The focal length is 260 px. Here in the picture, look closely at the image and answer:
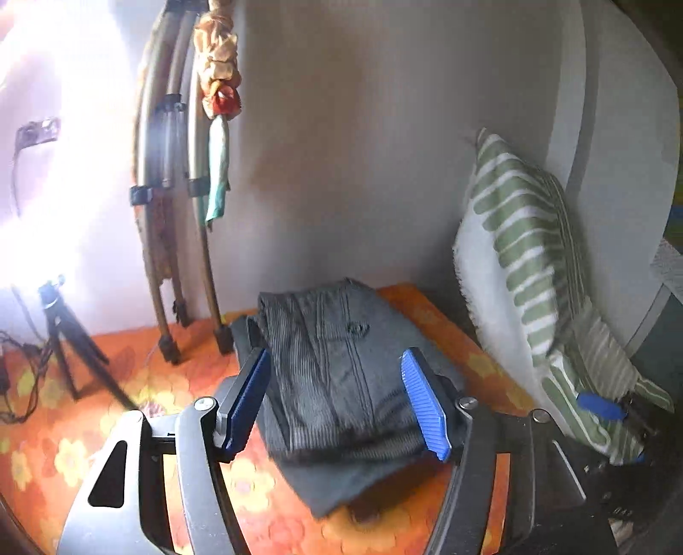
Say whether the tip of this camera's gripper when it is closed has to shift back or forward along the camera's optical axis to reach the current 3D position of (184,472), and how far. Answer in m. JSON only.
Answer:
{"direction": "back", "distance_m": 0.086}

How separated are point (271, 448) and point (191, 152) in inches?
11.64

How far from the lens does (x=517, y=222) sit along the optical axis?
42.3 centimetres

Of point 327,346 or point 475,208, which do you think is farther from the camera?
point 475,208

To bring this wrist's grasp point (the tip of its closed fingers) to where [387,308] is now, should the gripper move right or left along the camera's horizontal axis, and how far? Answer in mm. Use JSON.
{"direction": "right", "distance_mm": 70}

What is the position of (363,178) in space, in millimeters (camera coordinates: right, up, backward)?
(42, 172, -403)

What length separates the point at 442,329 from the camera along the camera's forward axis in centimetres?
49.2

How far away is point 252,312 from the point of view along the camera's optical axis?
44.0 centimetres

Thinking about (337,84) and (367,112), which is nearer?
(337,84)

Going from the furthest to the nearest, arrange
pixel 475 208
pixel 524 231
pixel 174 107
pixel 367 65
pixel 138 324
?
pixel 475 208
pixel 524 231
pixel 138 324
pixel 367 65
pixel 174 107

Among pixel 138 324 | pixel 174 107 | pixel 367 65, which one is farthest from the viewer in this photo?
pixel 138 324

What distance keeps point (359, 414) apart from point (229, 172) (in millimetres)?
327

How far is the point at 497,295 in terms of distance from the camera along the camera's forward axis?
1.500 ft

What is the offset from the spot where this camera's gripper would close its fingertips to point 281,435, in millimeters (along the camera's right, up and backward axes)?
(-51, -103, -78)

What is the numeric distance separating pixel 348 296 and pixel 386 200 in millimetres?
198

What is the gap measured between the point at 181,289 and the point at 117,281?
0.111 m

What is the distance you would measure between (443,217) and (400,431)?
17.98 inches

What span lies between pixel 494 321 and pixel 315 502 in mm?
455

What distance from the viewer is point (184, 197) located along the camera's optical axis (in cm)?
26.6

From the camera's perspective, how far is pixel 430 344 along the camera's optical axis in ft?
1.051

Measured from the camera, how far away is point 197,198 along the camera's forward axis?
0.237 metres

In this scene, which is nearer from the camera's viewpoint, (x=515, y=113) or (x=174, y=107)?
(x=174, y=107)

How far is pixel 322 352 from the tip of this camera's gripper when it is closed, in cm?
16.9

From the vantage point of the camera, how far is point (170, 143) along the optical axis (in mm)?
200

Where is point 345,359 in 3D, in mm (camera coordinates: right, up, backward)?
(9, -83, -283)

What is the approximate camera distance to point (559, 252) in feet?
1.418

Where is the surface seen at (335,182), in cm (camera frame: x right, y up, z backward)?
(-0.3, 15.7, -38.6)
